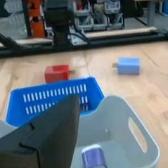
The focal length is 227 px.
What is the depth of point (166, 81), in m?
0.513
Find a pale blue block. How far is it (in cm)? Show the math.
Pixel: (128, 66)
Opposite edges: (116, 66), (140, 66)
Apparent size = 140 - 116 = 24 px
Actual size ≈ 5.8 cm
Depth = focal length · actual size / apparent size = 227 · 5.8 / 24 = 54.9 cm
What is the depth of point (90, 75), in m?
0.561
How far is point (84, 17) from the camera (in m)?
2.221
